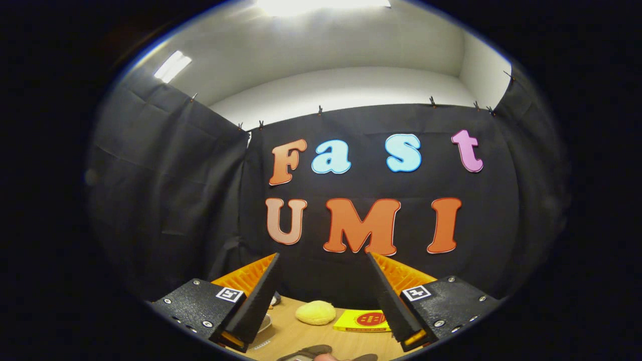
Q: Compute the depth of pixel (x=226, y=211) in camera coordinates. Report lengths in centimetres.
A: About 104.7 cm
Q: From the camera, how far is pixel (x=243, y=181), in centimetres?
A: About 121.3 cm
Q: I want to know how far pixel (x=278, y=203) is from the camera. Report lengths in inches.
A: About 39.7 in
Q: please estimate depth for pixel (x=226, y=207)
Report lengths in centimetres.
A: About 105.8 cm
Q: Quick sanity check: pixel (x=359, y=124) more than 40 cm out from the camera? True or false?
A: True
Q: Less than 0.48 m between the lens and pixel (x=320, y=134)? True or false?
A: False
